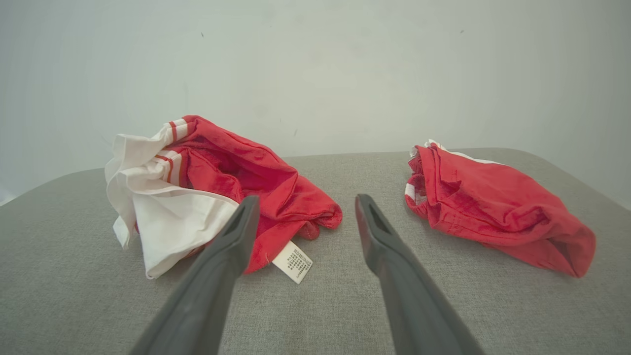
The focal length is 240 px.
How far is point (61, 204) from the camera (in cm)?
38.6
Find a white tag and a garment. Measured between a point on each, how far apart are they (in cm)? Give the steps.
White tag: at (292, 260), depth ≈ 22.8 cm
Garment: at (183, 174), depth ≈ 24.7 cm
Gap across the image ≈ 14.1 cm
Depth gap = 24.7 - 22.8 = 1.9 cm
Total distance = √(gap across the image² + depth gap²) = √(14.1² + 1.9²) = 14.2 cm
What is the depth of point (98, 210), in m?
0.349
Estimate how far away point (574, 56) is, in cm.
50.7
